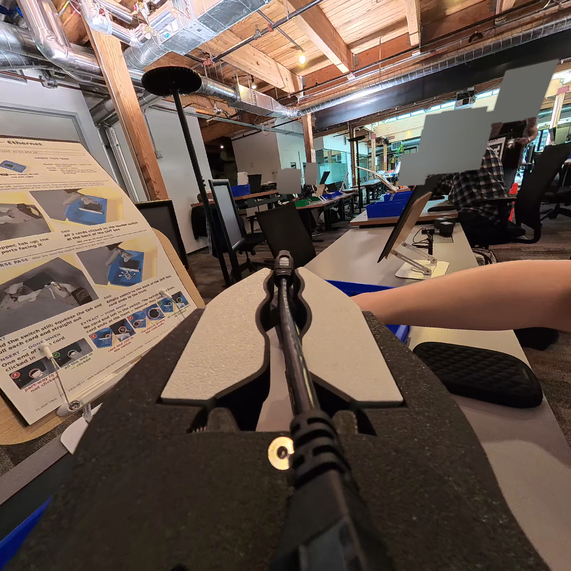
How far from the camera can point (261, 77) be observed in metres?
4.48

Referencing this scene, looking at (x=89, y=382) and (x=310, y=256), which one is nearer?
(x=89, y=382)

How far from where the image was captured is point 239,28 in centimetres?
368.9

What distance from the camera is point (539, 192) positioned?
5.502 ft

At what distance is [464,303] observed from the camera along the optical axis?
356 millimetres

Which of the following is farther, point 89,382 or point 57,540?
point 89,382

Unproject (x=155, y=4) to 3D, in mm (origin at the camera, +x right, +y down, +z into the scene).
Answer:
(-1223, -2633, 2246)

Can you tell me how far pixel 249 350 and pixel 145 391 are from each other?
30 mm

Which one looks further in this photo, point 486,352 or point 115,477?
point 486,352

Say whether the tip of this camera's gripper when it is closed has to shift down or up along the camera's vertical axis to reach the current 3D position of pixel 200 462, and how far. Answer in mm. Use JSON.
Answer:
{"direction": "down", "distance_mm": 43}

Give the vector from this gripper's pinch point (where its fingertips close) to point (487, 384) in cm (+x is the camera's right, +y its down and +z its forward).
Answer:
(33.6, 17.1, 25.2)

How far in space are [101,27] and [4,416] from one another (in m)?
3.18

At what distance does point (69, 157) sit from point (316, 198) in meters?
4.84

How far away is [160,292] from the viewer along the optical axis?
0.47 meters

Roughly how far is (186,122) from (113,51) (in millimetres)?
1493

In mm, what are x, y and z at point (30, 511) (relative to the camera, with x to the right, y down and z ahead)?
(-359, 318, 337)

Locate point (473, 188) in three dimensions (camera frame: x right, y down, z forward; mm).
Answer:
(1445, -741, 1840)

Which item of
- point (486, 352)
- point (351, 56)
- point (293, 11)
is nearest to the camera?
point (486, 352)

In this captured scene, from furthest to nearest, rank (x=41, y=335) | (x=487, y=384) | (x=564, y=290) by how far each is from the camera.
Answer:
(x=487, y=384) → (x=41, y=335) → (x=564, y=290)

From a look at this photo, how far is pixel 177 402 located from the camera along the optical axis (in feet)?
0.20

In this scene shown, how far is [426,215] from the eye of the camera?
5.849 ft

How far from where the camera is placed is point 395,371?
0.235 feet

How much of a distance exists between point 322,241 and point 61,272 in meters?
4.65

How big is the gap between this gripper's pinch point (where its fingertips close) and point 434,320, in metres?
0.33

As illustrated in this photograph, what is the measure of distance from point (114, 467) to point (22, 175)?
0.55 m

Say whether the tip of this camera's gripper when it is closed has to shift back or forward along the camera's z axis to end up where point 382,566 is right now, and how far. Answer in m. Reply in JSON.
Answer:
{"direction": "back", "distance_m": 0.108}

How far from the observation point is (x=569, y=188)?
330.1 centimetres
